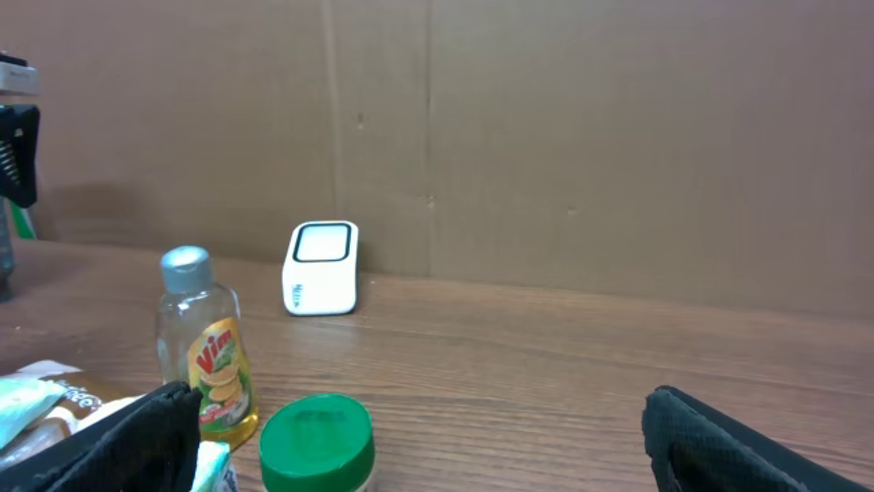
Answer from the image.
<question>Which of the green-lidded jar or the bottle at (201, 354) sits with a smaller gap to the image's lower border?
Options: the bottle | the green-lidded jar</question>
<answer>the green-lidded jar</answer>
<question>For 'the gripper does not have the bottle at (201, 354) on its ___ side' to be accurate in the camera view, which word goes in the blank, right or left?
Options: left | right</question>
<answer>right</answer>
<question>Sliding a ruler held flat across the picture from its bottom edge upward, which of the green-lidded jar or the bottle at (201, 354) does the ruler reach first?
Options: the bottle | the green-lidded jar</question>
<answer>the green-lidded jar</answer>
